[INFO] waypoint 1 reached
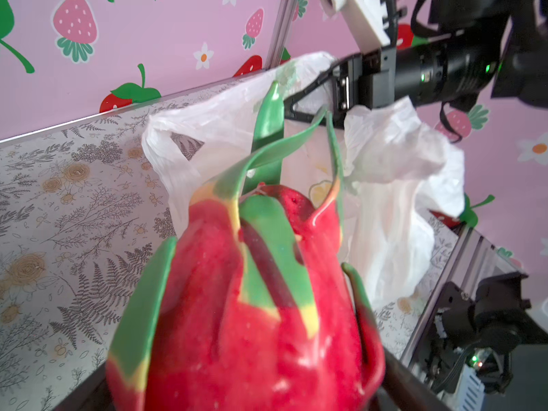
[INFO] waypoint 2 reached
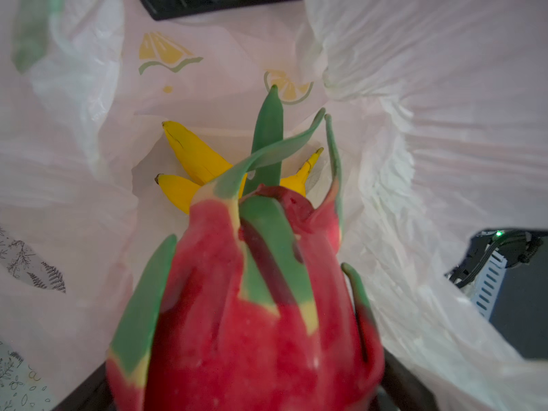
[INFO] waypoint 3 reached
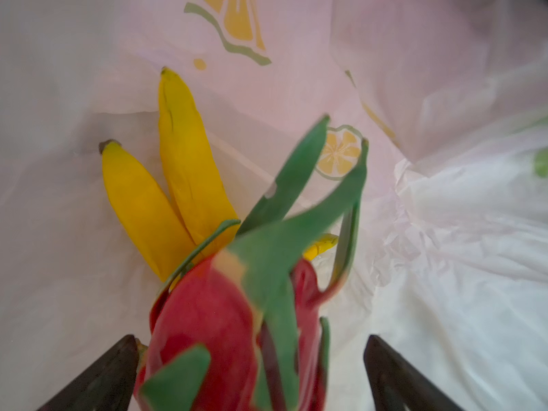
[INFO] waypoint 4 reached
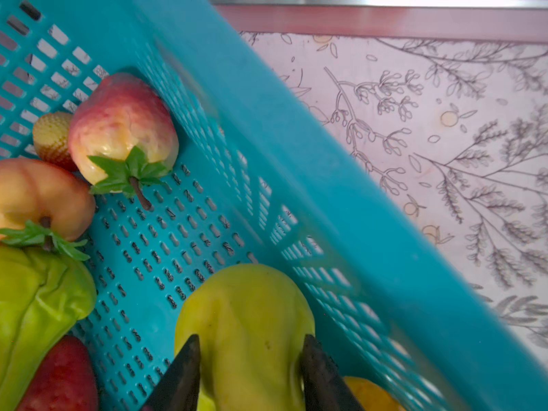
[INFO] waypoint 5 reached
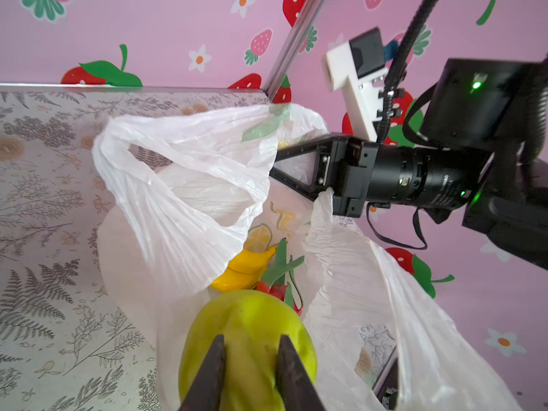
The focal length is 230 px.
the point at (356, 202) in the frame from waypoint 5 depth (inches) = 8.0
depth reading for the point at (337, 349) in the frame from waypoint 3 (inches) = 10.6
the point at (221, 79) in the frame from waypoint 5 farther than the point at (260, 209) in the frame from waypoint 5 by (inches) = 18.3
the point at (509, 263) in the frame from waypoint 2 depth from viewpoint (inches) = 15.2
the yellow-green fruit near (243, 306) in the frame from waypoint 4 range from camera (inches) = 3.5
